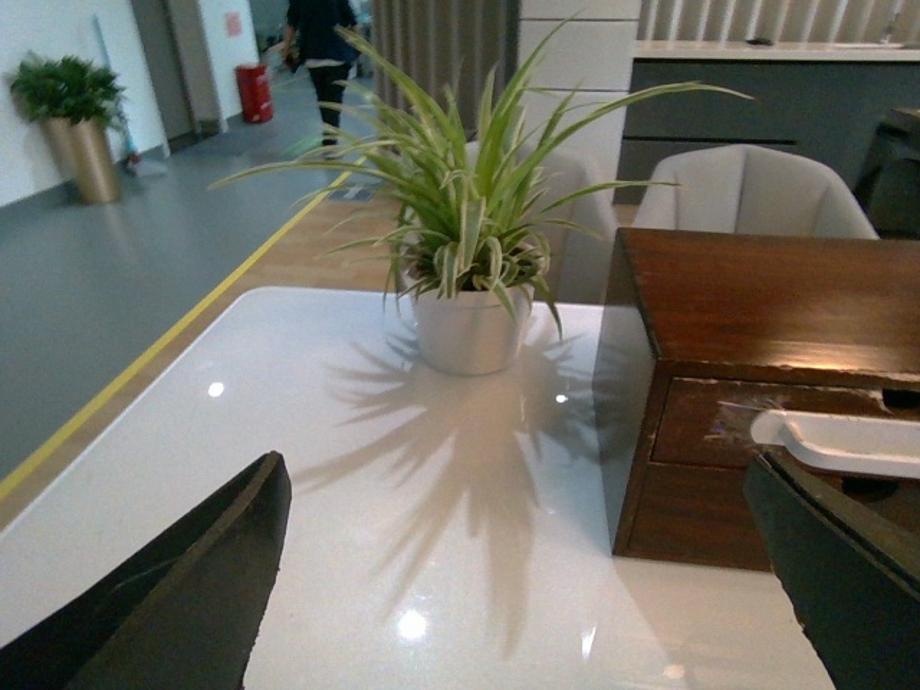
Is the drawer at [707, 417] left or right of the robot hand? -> right
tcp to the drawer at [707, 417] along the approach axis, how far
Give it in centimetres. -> 24.8
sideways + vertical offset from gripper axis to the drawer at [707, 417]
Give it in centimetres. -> 16.7 to the right, then 17.1 down
